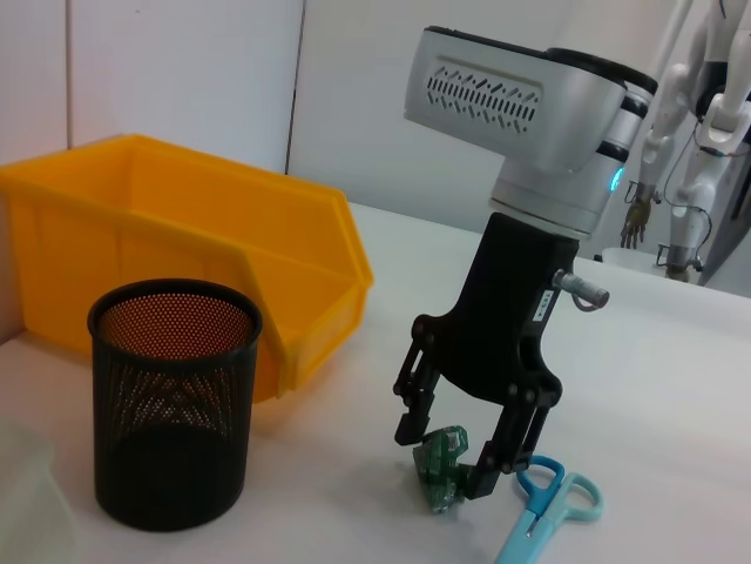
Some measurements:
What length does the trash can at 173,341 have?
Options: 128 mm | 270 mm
128 mm
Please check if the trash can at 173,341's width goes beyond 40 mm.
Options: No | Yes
Yes
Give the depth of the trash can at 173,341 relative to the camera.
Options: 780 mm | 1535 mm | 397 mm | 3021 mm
397 mm
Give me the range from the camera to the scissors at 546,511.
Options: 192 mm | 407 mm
407 mm
